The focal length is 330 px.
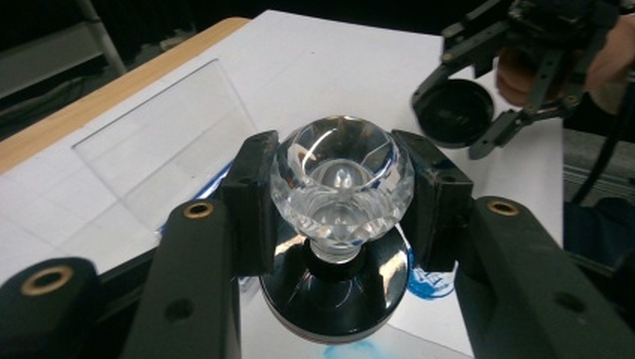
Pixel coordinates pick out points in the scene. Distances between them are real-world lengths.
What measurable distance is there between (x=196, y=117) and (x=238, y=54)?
259mm

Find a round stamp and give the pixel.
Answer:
[339,196]

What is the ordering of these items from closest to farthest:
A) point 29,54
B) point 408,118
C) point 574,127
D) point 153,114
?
point 153,114, point 408,118, point 574,127, point 29,54

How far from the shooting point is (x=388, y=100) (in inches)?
15.55

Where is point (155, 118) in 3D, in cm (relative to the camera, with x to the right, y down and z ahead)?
(-12.5, -4.7, 24.9)

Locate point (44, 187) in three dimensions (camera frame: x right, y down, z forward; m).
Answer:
(-0.267, 0.007, 0.314)

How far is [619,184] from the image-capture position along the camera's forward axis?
113.1 cm

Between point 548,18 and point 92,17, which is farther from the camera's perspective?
point 92,17

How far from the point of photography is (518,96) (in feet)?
0.893

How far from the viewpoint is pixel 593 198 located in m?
1.093

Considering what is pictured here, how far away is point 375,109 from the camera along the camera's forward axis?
1.256ft

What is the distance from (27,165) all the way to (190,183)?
0.612ft

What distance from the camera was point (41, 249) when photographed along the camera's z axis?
264 millimetres

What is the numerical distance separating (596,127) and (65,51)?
2193mm

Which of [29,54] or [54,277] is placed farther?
[29,54]

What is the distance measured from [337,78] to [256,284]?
11.88 inches

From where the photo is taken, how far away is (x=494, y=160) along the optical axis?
318mm

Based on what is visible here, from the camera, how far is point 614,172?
3.844 ft
